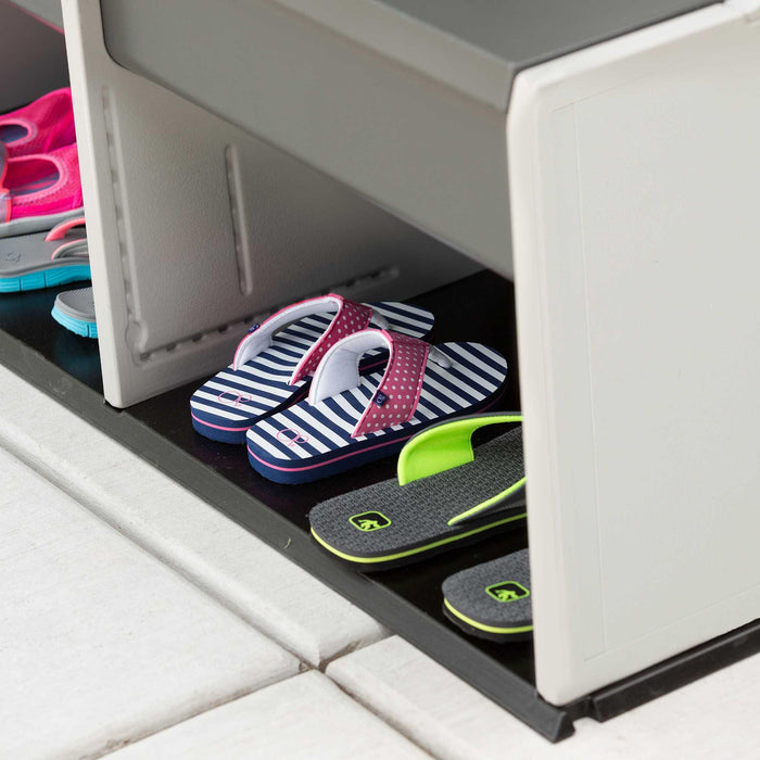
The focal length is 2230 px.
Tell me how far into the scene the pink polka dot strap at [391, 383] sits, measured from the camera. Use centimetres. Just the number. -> 145.0
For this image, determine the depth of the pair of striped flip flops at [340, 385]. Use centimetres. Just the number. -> 149.6
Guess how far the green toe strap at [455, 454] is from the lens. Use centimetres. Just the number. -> 140.7
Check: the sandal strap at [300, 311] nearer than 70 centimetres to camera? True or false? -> false
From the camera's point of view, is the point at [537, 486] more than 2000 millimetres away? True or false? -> false
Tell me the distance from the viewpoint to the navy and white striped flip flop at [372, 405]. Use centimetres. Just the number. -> 144.0
